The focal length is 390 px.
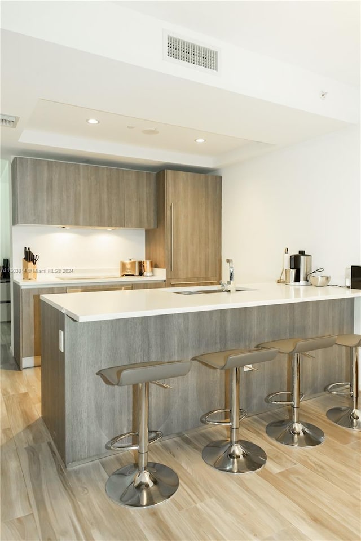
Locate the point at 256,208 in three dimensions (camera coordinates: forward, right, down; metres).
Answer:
(4.92, 0.96, -0.77)

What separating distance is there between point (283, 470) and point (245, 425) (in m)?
0.63

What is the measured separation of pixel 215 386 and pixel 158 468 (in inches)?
30.9

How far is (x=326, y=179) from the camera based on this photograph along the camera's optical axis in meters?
3.98

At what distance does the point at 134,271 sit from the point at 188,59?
126 inches

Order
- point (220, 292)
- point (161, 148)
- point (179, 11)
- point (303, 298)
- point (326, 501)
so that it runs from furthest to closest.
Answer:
point (161, 148) → point (220, 292) → point (303, 298) → point (179, 11) → point (326, 501)

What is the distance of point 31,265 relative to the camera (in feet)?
15.6

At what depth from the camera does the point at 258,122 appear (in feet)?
11.6

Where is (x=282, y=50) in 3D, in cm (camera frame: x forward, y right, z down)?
(287, 75, -161)

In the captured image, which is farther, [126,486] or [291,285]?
[291,285]

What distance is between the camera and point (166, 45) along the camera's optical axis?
252 centimetres

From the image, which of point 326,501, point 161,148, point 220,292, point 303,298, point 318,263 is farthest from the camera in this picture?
point 161,148

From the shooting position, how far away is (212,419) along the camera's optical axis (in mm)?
2916

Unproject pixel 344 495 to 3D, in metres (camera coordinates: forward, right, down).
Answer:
(2.07, 0.87, 1.19)

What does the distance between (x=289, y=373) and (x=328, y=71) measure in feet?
8.32

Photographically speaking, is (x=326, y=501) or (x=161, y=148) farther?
(x=161, y=148)

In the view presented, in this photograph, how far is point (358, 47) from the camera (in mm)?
2855

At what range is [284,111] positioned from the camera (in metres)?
3.25

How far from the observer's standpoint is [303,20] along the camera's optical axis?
251 cm

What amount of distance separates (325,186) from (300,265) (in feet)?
2.81

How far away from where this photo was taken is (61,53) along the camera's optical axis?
227 centimetres

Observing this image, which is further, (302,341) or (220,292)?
(220,292)

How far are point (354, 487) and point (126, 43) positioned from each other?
2.88 meters
